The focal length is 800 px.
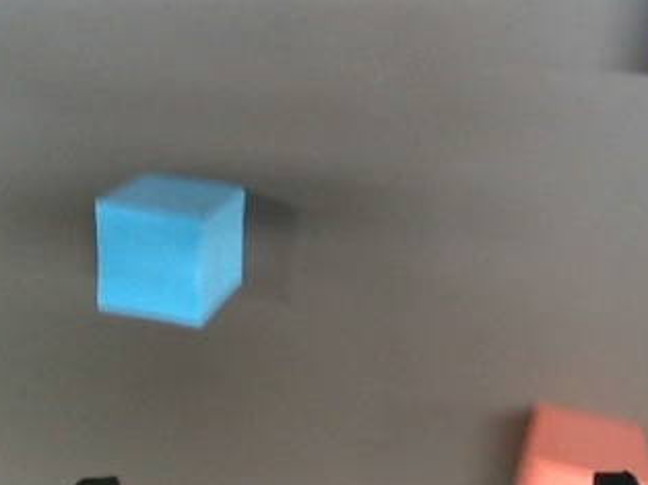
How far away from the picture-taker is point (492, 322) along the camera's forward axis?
0.45 m

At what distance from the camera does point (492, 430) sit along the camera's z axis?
0.47 metres

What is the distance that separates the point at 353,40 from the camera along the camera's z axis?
0.42 meters

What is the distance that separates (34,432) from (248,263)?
0.20m

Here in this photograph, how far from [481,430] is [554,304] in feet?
0.30

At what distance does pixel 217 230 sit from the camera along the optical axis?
0.43 meters

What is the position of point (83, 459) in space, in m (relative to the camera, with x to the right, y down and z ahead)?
(-0.158, 0.144, 0.558)

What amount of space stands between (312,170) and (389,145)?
4.6 cm

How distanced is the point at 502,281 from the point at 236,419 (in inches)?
7.63

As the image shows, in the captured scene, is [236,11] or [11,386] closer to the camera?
[236,11]

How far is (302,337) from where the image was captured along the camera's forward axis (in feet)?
1.59

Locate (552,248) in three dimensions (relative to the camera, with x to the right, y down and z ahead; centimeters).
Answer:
(12.5, 0.3, 42.7)

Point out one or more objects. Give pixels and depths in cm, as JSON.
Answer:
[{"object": "blue block", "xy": [170, 250], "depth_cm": 41.4}]

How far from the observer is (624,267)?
1.381 feet

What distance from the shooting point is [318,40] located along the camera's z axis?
1.383 feet

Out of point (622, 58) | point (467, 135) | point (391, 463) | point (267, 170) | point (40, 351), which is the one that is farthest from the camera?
point (40, 351)

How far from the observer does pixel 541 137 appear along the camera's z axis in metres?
0.41

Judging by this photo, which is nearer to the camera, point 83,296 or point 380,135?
point 380,135
